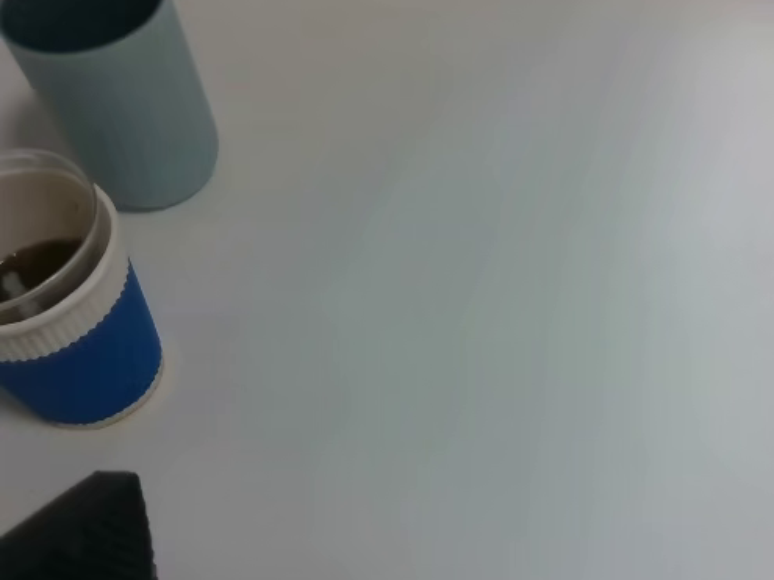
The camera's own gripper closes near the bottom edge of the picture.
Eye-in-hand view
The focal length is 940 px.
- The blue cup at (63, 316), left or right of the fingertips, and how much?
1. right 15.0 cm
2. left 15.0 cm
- 2
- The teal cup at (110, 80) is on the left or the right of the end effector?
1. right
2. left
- 2
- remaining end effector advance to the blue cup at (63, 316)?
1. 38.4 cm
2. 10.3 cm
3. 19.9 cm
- 3
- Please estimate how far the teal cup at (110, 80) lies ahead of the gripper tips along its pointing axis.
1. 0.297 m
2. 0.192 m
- 1
